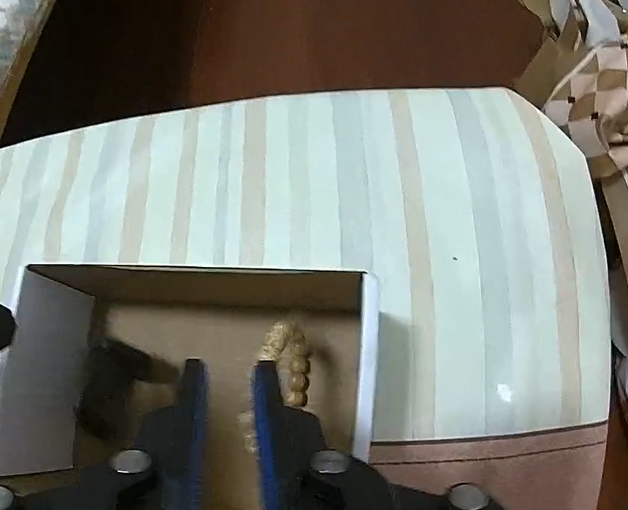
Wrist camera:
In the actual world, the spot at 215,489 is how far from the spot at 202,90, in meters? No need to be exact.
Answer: ~0.82 m
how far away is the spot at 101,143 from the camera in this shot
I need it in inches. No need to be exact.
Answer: ~12 in
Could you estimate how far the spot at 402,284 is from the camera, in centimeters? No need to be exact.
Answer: ~24 cm
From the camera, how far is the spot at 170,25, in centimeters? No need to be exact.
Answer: ~96 cm
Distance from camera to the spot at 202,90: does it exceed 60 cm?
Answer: Yes
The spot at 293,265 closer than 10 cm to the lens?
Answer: No
